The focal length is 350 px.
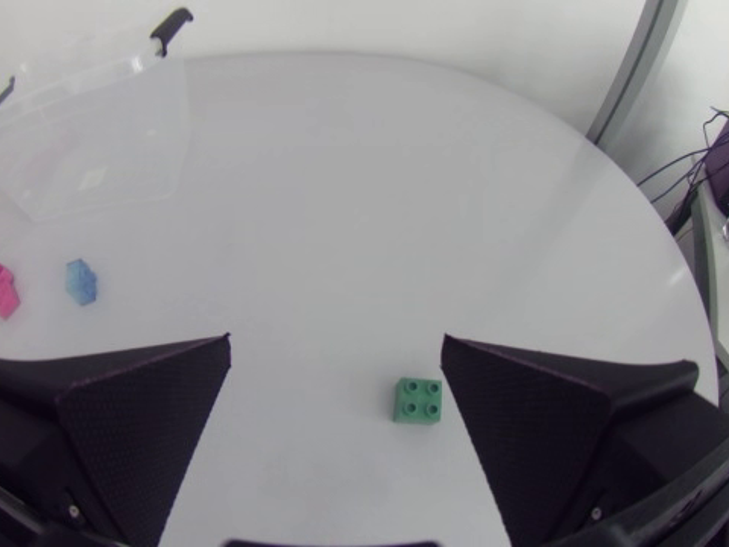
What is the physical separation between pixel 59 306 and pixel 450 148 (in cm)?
50.2

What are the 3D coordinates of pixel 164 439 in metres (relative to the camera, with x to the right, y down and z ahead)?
(-0.044, 0.039, 0.062)

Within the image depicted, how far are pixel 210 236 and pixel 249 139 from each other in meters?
0.161

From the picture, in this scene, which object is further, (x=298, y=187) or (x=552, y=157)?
(x=552, y=157)

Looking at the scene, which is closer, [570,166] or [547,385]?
[547,385]

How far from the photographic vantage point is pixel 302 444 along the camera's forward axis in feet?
0.741

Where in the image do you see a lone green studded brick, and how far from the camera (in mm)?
[418, 398], 234 mm

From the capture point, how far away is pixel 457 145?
436mm

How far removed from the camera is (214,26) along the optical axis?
495 mm

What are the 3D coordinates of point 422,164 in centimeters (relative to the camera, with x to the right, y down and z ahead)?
(7.2, -13.1, 40.2)

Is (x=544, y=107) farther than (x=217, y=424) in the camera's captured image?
Yes

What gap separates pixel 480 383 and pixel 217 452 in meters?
0.214

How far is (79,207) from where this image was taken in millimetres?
315

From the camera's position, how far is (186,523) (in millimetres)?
177

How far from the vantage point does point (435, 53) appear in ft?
1.964

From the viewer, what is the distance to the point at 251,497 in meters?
0.198

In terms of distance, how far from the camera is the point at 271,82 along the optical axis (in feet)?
1.605

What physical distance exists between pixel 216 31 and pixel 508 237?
2.082ft
